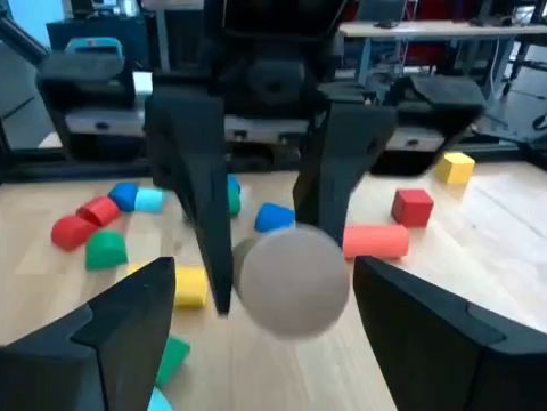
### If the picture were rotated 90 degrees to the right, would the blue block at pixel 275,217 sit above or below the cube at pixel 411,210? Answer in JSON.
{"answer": "above"}

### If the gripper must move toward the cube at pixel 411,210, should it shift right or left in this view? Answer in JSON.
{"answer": "right"}

